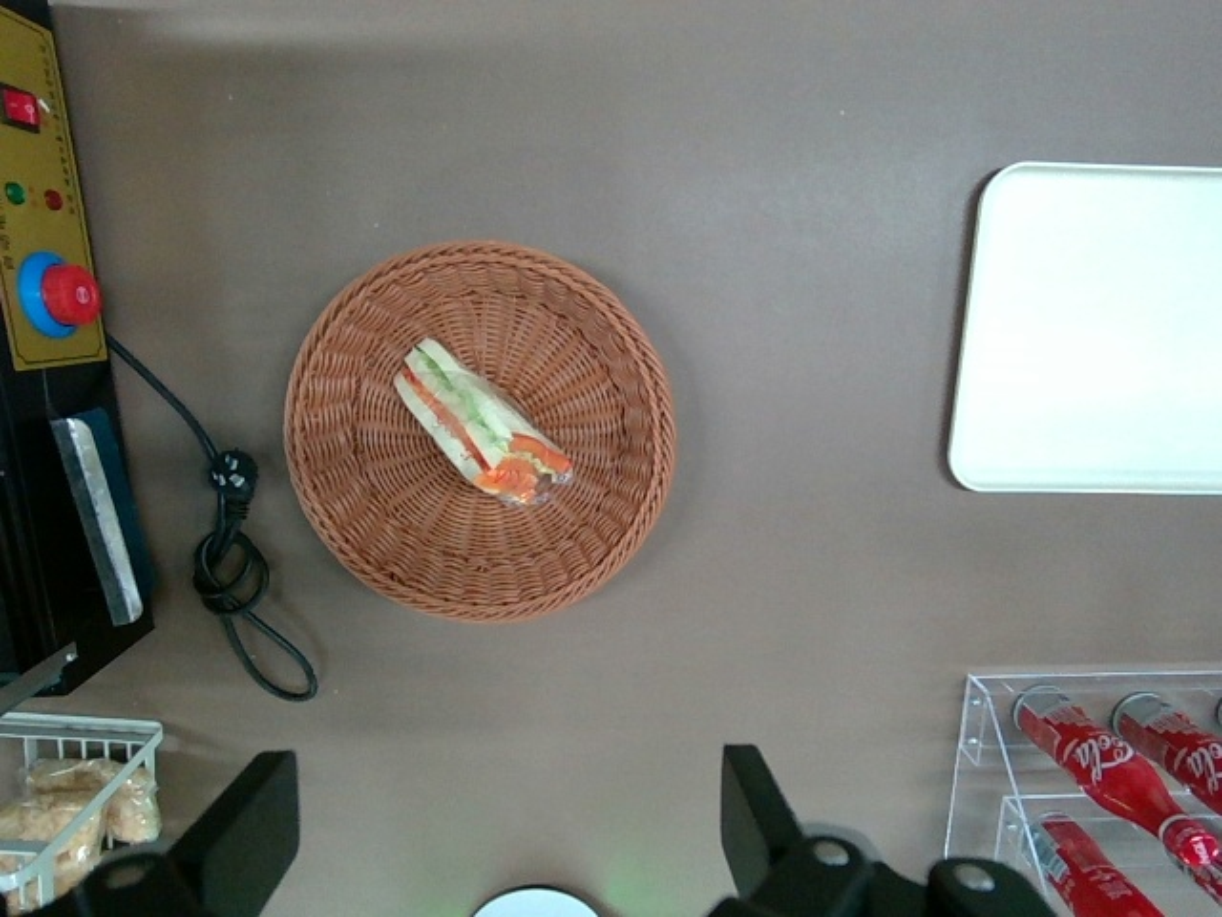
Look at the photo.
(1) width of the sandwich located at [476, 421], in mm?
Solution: 60
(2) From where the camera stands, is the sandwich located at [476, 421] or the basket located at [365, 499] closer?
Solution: sandwich
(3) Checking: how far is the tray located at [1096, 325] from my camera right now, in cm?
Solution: 61.6
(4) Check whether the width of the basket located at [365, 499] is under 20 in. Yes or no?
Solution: yes
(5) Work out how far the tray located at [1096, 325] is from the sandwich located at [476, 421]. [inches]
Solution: 20.3
